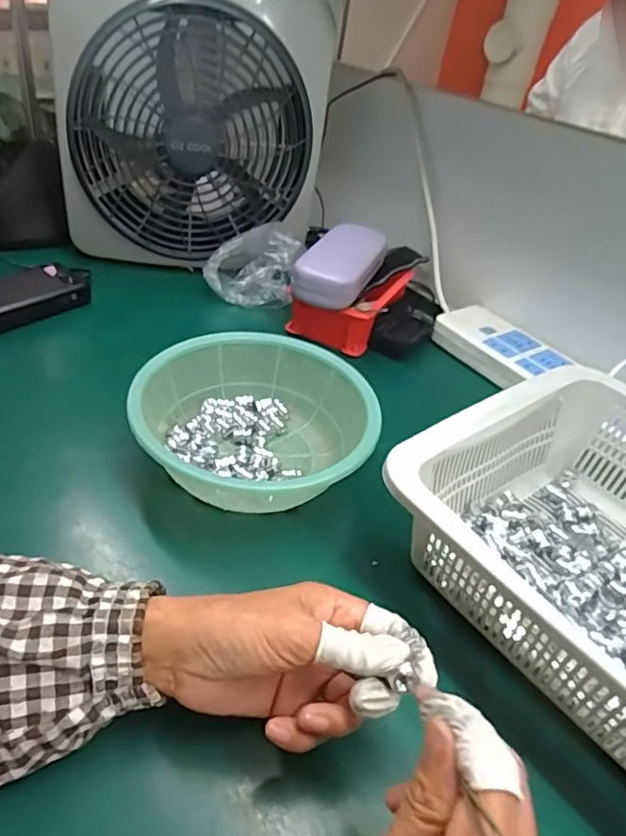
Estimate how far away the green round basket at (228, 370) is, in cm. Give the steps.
Edge pixels: (128, 422), (382, 422)
Real size ≈ 20.4 cm
Apparent size = 382 - 128 = 254 px
Focal length ≈ 570 px
Depth = focal length · real size / apparent size = 570 · 20.4 / 254 = 45.8 cm
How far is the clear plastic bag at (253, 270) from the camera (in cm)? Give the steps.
Edge pixels: (203, 266), (292, 266)
Real size ≈ 10.4 cm
Apparent size = 292 - 203 = 89 px
Depth = focal length · real size / apparent size = 570 · 10.4 / 89 = 66.6 cm
